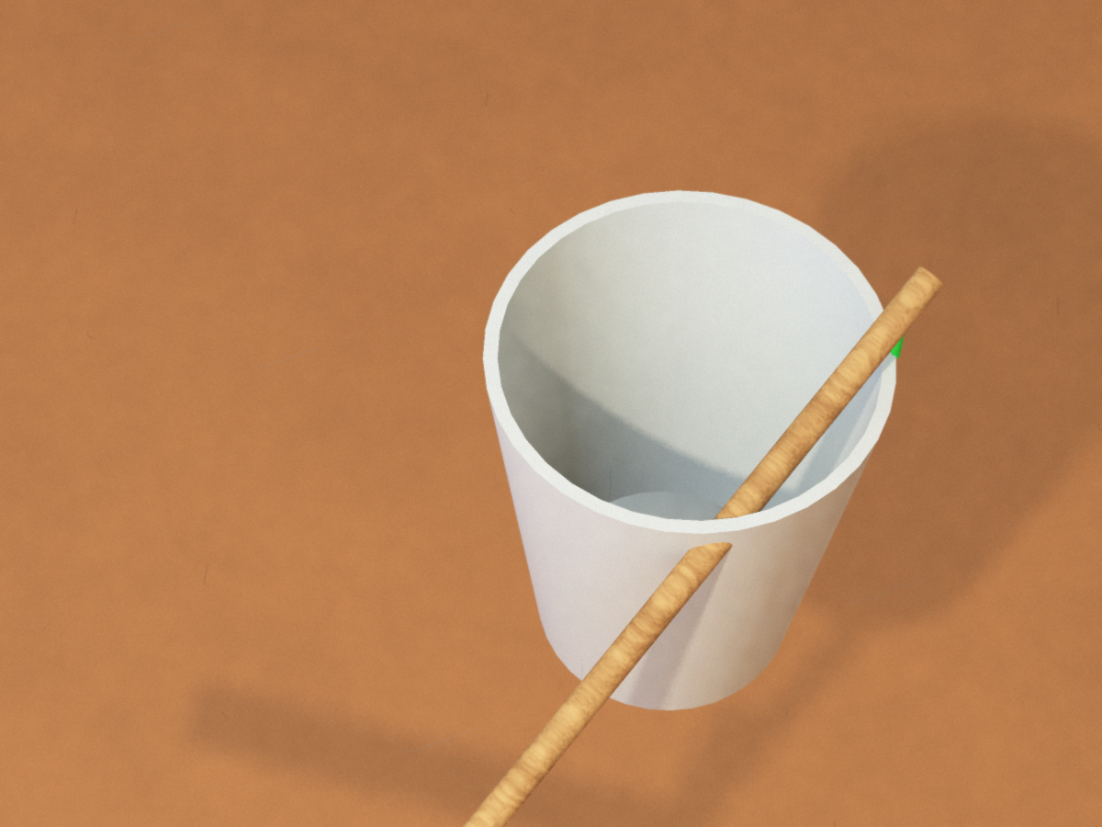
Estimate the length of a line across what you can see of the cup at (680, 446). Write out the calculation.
Physical span: about 8.3 cm
Opposite edges: (509, 487), (891, 398)
Apparent span = sqrt((891 - 509)^2 + (487 - 398)^2) = 392 px
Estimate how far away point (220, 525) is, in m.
1.058
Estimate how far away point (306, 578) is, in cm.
104.6
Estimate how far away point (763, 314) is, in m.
0.636
